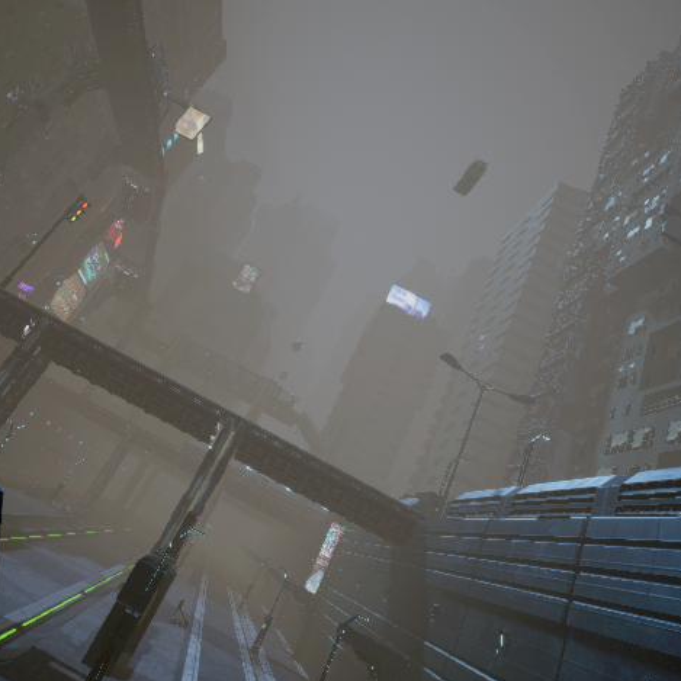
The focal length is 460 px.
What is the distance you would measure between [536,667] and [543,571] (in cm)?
304

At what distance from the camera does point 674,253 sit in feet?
141

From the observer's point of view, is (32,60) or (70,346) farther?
(32,60)

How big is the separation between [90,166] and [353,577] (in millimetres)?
51734

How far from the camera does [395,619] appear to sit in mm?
25439

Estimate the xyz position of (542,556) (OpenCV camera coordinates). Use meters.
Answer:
(7.27, 7.97, 17.46)

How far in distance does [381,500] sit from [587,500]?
1454 centimetres

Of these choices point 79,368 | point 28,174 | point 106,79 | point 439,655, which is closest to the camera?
point 439,655

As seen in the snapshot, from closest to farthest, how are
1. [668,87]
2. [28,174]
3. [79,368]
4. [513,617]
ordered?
[513,617] < [79,368] < [28,174] < [668,87]

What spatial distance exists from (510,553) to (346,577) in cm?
2110

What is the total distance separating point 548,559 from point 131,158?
57.7m

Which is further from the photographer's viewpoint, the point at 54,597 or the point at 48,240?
the point at 48,240

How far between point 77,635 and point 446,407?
6841 centimetres

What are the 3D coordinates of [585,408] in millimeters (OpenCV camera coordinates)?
(22438, 6502, 45316)

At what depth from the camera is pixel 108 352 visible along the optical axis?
90.5ft

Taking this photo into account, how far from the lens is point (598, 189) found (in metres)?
64.4

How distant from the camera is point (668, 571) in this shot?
12.9 m

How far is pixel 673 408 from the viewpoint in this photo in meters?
36.0

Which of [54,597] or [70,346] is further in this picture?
[70,346]

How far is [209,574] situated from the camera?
2427 inches

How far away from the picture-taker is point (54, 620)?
20.0 metres

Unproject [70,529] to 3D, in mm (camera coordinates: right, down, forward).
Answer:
(-25524, 17853, 40706)

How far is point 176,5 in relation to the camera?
207 ft
